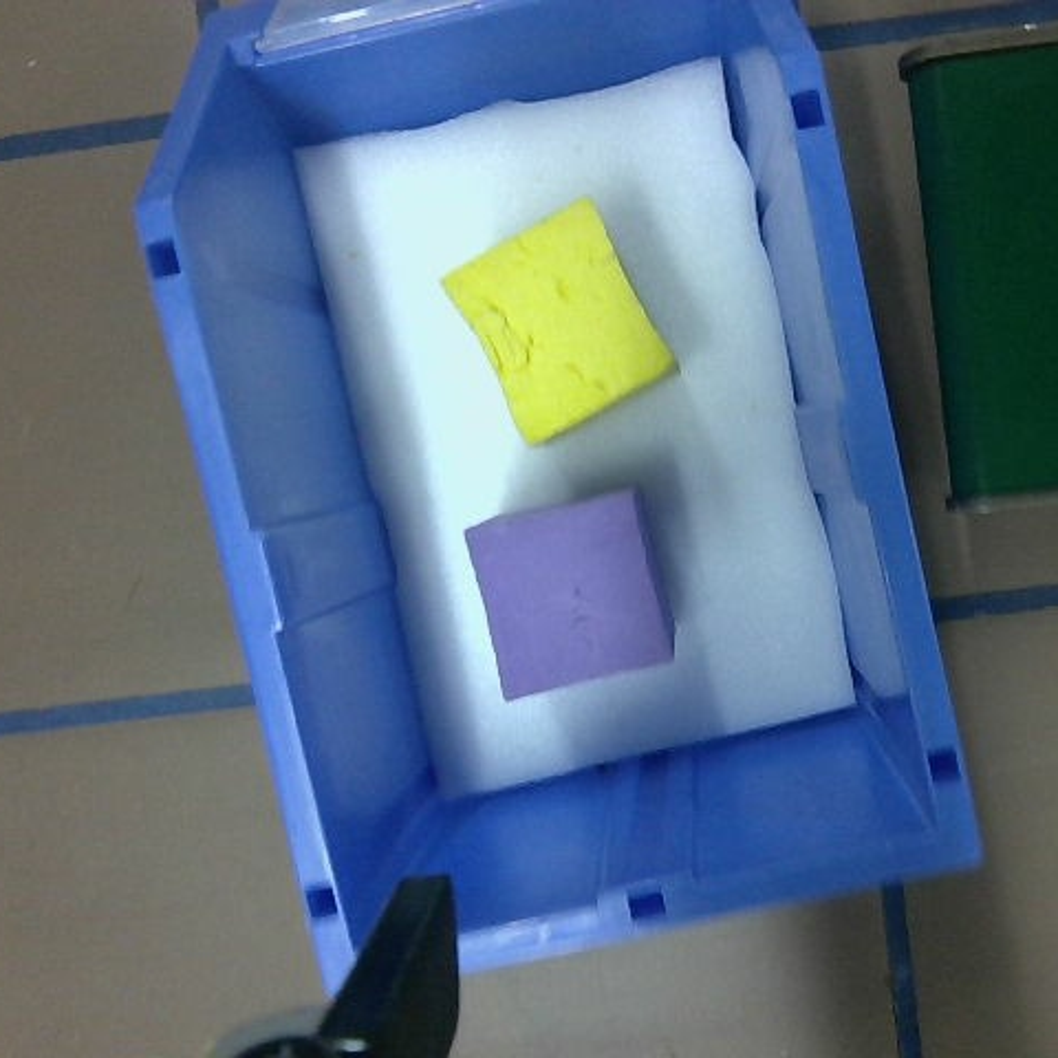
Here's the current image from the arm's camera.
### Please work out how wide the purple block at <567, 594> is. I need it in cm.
~5.8 cm

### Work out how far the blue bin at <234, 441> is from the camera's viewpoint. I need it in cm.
~29.7 cm

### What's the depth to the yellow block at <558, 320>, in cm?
~33.7 cm

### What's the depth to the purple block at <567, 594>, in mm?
~340 mm

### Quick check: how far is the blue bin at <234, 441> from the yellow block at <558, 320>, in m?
~0.107 m

